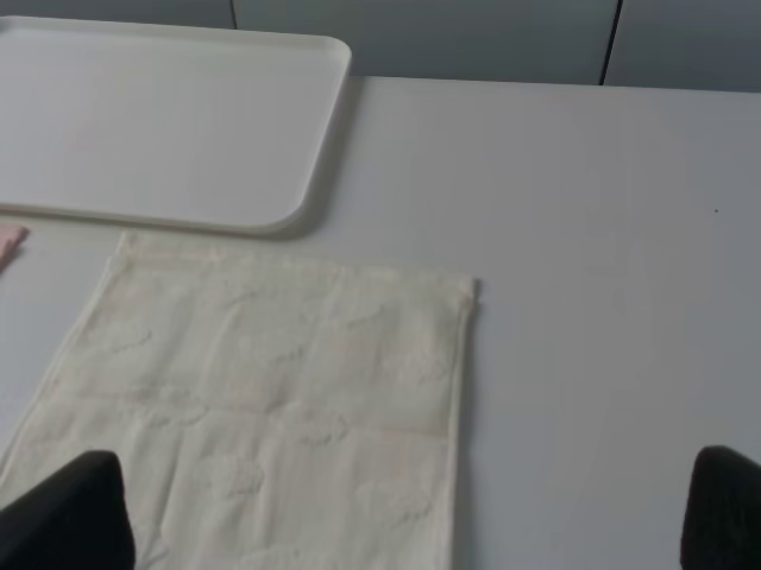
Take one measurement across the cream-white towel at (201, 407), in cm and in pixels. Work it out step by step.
Actual size ≈ 25.1 cm
Edge pixels: (40, 392), (456, 431)
Apparent size = √((456 − 40)² + (431 − 392)²) = 418 px
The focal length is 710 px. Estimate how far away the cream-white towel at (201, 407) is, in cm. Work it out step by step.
Depth = focal length × actual size ÷ apparent size = 710 × 25.1 ÷ 418 = 42.6 cm
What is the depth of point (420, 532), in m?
0.376
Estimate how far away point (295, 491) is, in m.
0.392
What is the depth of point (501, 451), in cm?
40.8
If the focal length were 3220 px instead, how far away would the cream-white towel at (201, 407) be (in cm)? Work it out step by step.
Depth = focal length × actual size ÷ apparent size = 3220 × 25.1 ÷ 418 = 193.4 cm
